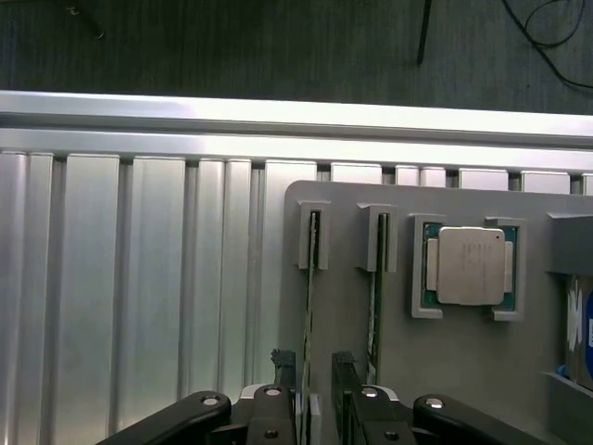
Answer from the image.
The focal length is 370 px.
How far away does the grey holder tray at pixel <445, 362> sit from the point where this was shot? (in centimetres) That's 21 cm.
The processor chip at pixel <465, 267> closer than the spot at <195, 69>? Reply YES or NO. YES
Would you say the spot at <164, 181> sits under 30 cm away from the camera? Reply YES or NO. YES
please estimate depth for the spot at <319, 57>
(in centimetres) Close to 108 cm.
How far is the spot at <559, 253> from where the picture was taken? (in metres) It's 0.21 m away.
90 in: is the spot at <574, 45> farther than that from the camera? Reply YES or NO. NO
